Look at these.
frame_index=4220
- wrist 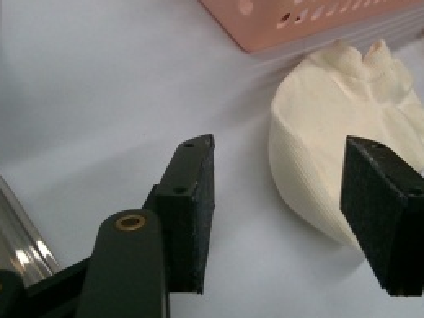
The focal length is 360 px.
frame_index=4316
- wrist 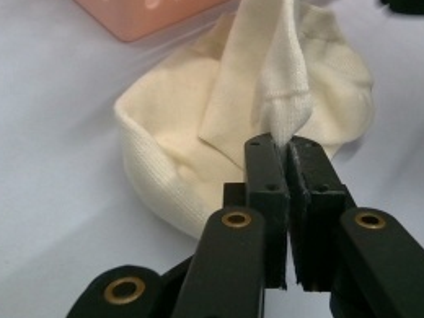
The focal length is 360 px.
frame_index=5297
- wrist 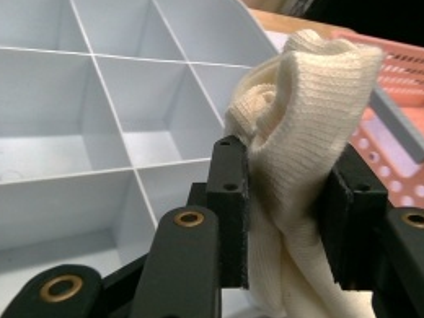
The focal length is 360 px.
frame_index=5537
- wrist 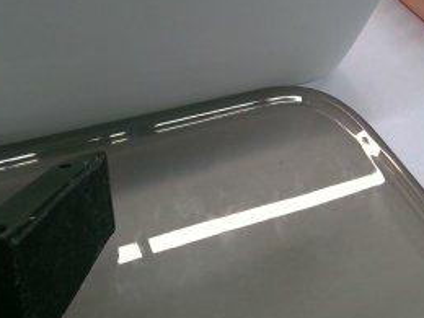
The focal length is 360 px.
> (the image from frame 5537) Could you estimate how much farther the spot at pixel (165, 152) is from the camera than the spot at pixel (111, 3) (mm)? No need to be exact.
40 mm
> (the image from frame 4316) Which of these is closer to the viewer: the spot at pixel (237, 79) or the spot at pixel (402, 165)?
the spot at pixel (237, 79)
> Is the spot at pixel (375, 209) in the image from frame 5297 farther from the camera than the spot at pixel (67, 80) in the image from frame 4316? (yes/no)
no
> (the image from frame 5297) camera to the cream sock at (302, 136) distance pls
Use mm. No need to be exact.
79 mm
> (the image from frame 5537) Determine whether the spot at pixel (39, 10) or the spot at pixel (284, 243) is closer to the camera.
the spot at pixel (39, 10)
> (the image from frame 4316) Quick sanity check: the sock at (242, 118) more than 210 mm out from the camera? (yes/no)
no
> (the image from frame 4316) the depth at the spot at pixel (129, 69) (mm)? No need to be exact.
158 mm
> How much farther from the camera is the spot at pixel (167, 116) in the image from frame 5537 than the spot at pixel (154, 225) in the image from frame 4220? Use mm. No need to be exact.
74 mm
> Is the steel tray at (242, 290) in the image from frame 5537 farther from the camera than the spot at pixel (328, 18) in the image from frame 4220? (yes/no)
no
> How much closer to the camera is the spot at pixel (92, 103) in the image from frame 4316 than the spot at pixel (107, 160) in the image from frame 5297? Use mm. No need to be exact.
52 mm
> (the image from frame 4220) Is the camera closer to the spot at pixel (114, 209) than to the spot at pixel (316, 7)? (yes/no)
yes
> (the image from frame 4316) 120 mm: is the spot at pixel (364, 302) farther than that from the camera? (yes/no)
no
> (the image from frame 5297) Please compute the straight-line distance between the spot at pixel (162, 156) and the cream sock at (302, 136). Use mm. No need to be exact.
181 mm
